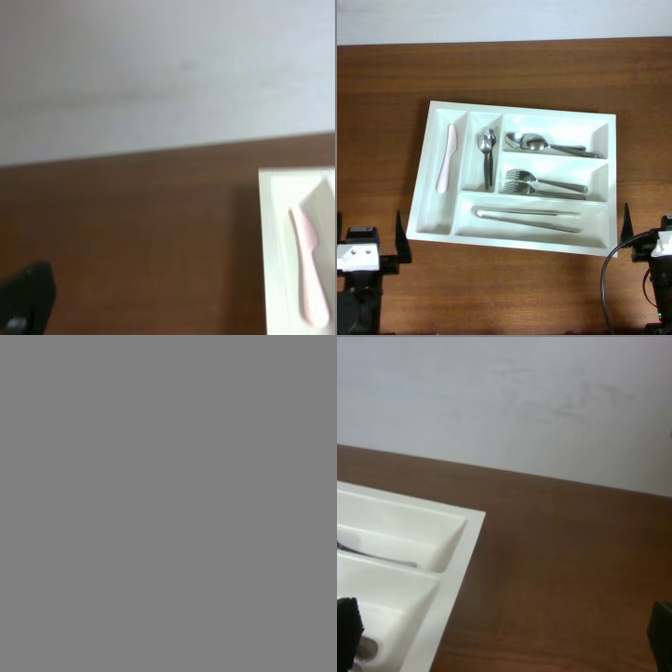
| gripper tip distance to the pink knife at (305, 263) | 0.289 m. |
